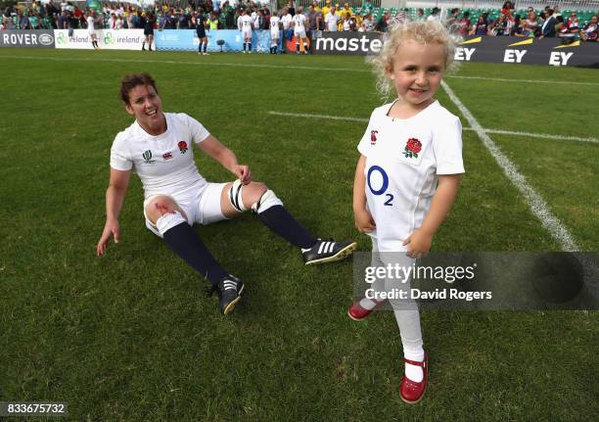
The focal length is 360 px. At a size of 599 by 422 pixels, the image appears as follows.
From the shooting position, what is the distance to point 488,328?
7.22ft

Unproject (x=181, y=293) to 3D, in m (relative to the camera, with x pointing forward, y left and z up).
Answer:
(2.50, 0.81, -0.57)

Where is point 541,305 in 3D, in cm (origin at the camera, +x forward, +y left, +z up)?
(234, -156, -61)

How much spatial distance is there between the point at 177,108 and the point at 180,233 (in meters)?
5.52

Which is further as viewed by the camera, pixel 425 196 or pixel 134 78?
pixel 134 78

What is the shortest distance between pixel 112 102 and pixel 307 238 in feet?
22.3

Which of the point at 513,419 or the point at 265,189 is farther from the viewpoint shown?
the point at 265,189

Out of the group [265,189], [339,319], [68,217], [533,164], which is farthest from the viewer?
[533,164]

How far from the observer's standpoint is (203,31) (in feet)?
57.7

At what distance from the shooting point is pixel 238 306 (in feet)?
7.88

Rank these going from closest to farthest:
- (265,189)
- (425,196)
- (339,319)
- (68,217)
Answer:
(425,196) < (339,319) < (265,189) < (68,217)

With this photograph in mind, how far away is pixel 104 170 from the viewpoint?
438 cm

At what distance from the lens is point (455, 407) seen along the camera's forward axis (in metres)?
1.78

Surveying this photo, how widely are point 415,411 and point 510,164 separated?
3.67m

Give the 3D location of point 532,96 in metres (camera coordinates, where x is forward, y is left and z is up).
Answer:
(8.03, -5.16, 2.53)

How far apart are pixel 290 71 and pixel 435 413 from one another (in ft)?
36.6

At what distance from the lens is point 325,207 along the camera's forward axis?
3572 millimetres

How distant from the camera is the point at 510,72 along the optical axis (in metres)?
11.5

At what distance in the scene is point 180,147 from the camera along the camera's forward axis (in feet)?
9.21

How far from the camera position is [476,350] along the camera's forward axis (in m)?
2.07

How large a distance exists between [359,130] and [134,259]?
4.04m

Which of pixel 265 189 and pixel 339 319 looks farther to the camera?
pixel 265 189

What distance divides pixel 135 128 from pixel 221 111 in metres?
4.44
